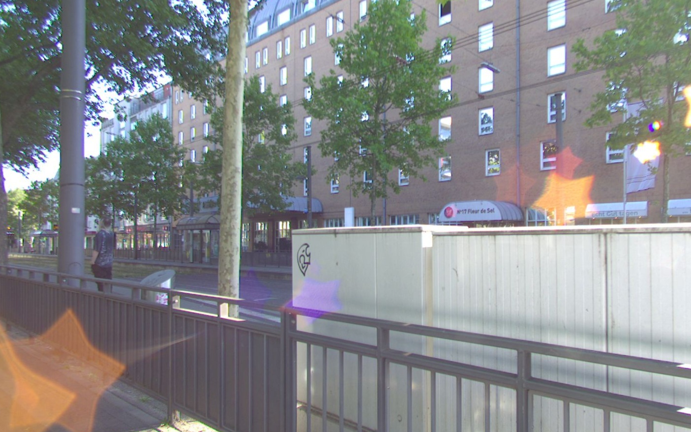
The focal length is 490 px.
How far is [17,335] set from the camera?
294 inches

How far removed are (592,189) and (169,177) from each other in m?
30.6

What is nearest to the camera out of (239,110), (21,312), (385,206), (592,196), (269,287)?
(239,110)

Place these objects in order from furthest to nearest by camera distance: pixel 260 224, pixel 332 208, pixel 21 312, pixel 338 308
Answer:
pixel 260 224
pixel 332 208
pixel 338 308
pixel 21 312

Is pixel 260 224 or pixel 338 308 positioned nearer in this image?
pixel 338 308

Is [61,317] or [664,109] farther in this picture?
[664,109]

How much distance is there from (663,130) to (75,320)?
13112 mm

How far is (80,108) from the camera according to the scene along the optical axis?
21.0 ft

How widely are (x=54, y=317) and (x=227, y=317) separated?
155 inches

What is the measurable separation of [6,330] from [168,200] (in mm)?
31030

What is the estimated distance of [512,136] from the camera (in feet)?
101

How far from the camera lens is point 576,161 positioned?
27713mm

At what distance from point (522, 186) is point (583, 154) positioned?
4063 millimetres

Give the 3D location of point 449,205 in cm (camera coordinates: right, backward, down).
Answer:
(664, -3082, -64)

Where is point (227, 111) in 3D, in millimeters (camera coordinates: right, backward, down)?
(-997, -4308, -866)

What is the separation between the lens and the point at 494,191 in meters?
31.6

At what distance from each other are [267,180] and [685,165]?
883 inches

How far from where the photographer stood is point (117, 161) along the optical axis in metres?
46.8

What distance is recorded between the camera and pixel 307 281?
20457mm

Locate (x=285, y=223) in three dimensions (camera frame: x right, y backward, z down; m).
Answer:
(-5.90, -48.88, 0.71)

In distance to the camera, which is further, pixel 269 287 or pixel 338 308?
pixel 269 287

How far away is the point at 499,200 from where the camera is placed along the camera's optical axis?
31270 mm

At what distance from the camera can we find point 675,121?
11902 millimetres
